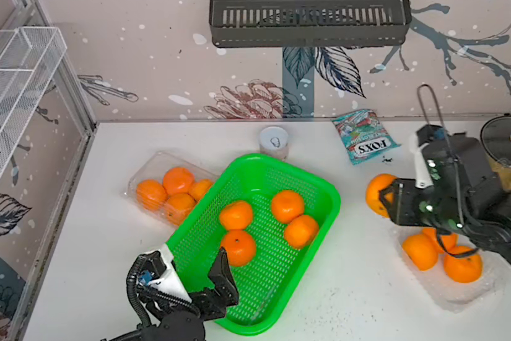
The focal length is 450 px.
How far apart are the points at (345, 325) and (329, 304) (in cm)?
5.2
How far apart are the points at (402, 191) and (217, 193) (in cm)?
46.3
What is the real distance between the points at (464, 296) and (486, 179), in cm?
46.9
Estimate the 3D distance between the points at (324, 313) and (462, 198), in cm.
47.0
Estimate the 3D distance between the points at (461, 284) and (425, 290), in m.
0.07
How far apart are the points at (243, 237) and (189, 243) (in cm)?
11.1
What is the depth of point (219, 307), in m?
0.65
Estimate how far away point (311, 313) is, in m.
0.90
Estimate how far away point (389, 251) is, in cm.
97.7
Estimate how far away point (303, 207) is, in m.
1.00
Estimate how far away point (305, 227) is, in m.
0.93
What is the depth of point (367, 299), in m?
0.91
